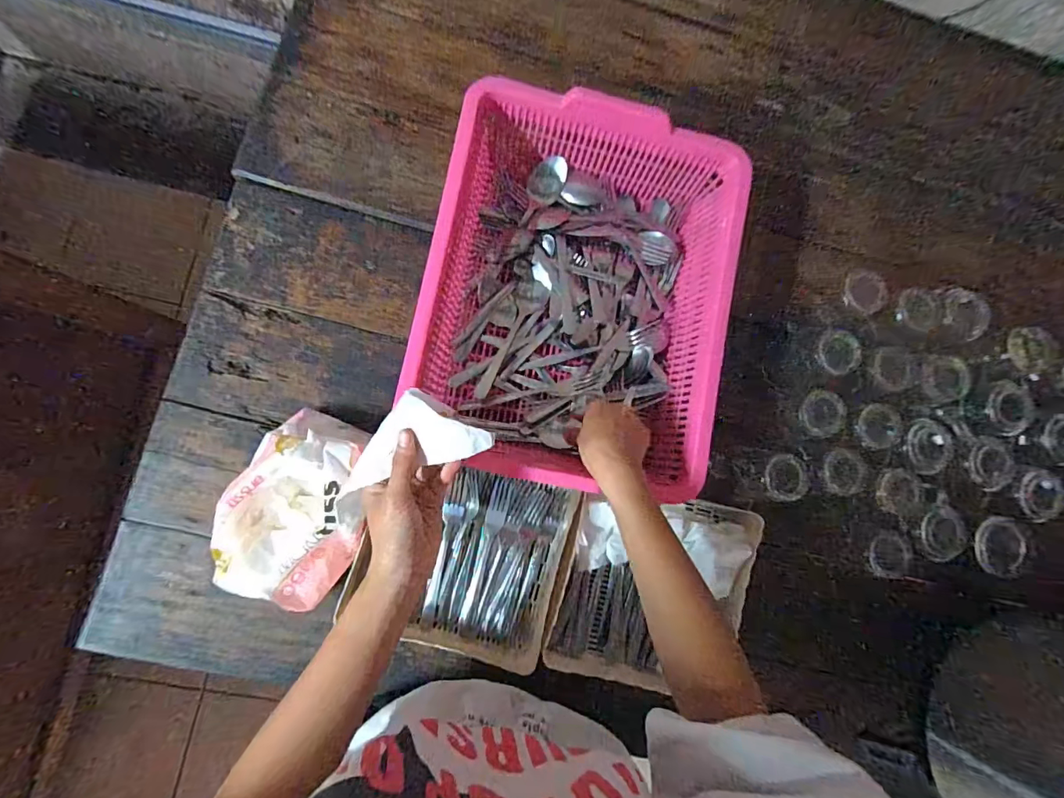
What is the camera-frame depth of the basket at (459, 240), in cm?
52.2
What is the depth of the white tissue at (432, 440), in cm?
36.4
